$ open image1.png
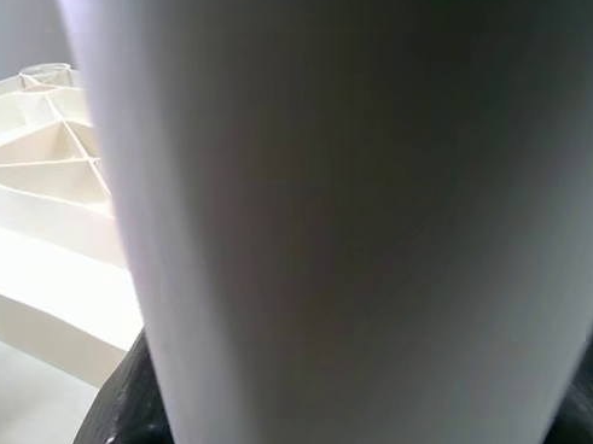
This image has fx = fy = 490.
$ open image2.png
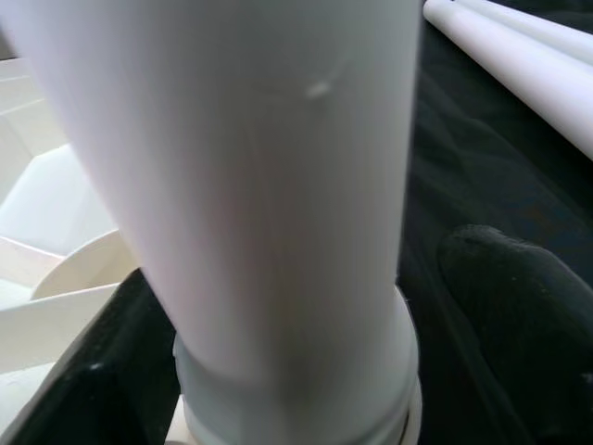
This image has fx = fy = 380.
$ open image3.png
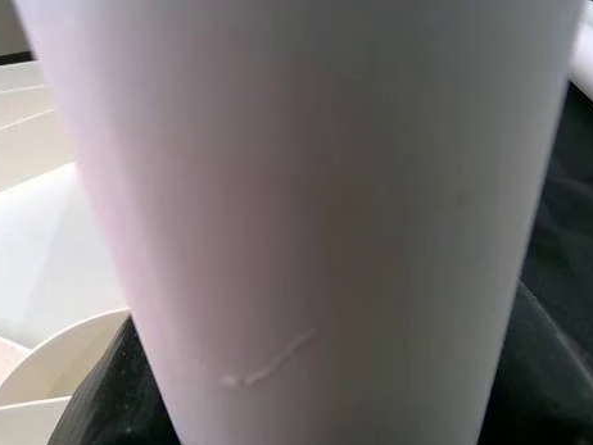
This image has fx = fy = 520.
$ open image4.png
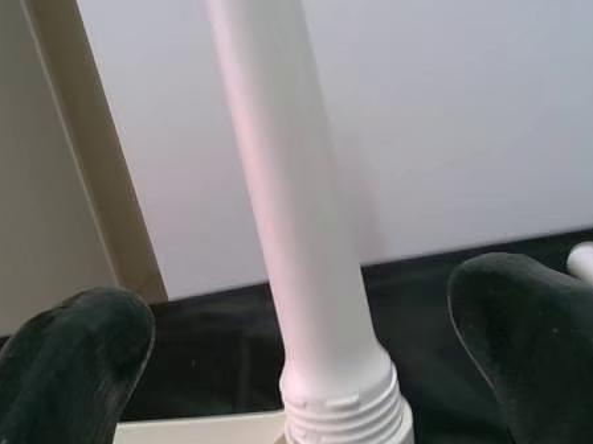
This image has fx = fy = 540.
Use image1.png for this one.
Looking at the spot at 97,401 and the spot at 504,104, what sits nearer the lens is the spot at 504,104.
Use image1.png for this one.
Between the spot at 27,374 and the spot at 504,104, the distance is 20 centimetres.
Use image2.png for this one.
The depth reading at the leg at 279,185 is 4 centimetres.
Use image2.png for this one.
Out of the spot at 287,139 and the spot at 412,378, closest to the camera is the spot at 287,139.
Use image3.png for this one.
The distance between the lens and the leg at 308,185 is 5 centimetres.
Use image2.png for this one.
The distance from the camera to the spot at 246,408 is 6 centimetres.
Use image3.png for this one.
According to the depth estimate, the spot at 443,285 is 5 centimetres from the camera.
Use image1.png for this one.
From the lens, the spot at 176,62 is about 4 centimetres away.
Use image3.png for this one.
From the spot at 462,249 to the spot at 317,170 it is 2 centimetres.
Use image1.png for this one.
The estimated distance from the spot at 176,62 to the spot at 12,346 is 20 centimetres.
